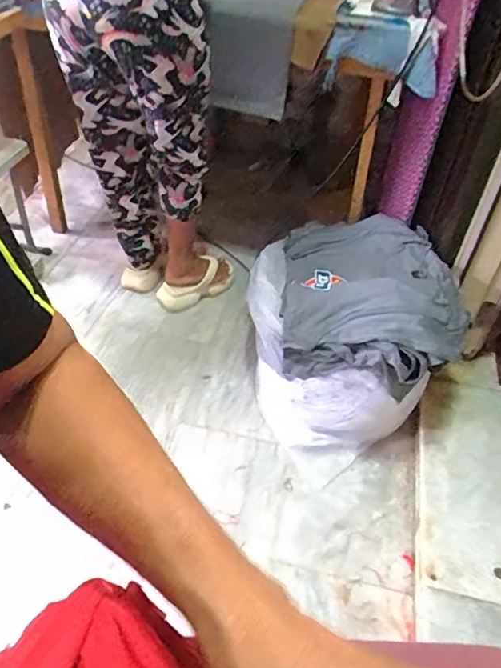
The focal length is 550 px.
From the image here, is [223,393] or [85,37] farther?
[223,393]

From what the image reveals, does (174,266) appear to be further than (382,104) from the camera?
Yes

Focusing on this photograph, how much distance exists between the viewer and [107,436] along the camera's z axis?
29.5cm

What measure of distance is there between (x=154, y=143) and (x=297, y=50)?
426mm

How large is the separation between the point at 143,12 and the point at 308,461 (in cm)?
105.5

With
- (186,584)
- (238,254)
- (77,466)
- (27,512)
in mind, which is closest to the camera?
(186,584)

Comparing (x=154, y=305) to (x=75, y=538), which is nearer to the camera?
(x=75, y=538)

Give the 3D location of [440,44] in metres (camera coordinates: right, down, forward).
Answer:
(0.422, -0.644, 1.244)

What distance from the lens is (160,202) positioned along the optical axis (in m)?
1.566

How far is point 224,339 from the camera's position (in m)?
1.609

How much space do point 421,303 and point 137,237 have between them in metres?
0.873

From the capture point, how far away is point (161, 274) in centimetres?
174.7

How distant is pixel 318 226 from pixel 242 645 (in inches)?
59.11

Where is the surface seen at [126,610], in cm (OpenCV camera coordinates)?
(-6.4, 14.3, 28.3)

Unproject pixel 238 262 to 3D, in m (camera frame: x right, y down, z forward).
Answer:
(-0.040, -0.244, 1.897)

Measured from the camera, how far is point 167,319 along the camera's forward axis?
5.517 ft

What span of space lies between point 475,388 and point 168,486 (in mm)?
1384

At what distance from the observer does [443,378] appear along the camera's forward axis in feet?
4.946

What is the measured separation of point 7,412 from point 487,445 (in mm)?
1368

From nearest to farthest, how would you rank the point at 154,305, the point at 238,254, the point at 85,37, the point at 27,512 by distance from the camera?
1. the point at 85,37
2. the point at 27,512
3. the point at 154,305
4. the point at 238,254

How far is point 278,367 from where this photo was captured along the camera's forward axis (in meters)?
1.275

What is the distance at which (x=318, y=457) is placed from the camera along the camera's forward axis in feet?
4.572

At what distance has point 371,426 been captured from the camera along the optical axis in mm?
1434
